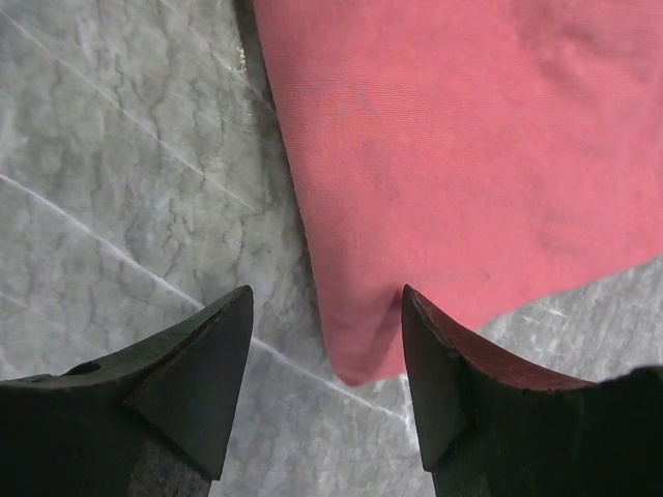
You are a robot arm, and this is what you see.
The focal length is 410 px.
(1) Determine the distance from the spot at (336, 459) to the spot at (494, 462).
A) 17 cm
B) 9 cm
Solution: A
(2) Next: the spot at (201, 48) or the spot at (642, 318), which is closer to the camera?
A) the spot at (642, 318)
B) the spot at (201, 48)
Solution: B
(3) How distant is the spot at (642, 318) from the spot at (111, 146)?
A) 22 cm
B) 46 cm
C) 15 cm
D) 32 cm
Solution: D
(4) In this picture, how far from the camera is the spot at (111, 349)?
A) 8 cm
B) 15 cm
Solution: B
